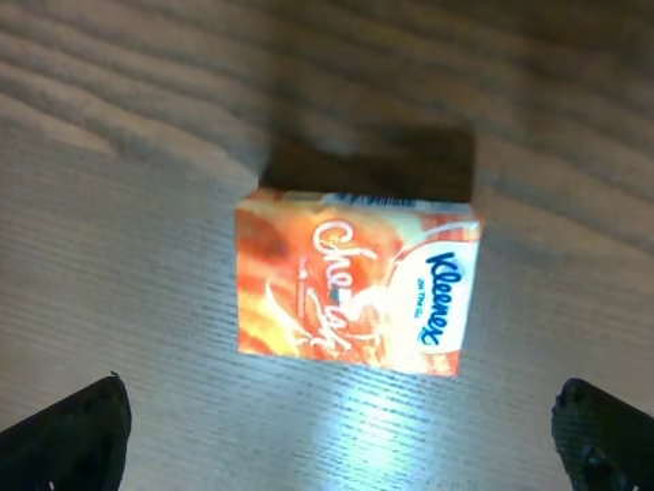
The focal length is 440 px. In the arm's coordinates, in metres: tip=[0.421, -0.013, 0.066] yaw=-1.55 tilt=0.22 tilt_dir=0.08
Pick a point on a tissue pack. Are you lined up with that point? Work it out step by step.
Tissue pack: pixel (359, 289)
Where the gripper would land: (341, 318)
Error right in the picture: about 0.005 m
Error up in the picture: about 0.010 m
Picture right, in the arm's axes = (cos(yaw), sin(yaw)) = (cos(-1.55), sin(-1.55)) = (0.021, -1.000)
Picture up, in the arm's axes = (-sin(yaw), cos(yaw)) = (1.000, 0.021)
Move = error right * picture right + error up * picture up = 0.005 * (0.021, -1.000) + 0.010 * (1.000, 0.021) = (0.010, -0.005) m
Target = tip + move = (0.421, -0.013) + (0.010, -0.005) = (0.431, -0.018) m
Length of the move = sqrt(0.010^2 + (-0.005)^2) = 0.011 m
Lined up (within 0.02 m)? 0.011 < 0.02, so yes
